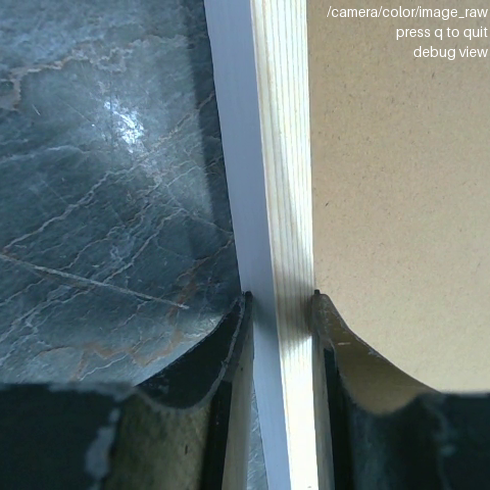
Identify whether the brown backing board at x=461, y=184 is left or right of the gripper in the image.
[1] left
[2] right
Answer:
2
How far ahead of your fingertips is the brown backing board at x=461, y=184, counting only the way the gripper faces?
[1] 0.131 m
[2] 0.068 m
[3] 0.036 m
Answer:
2
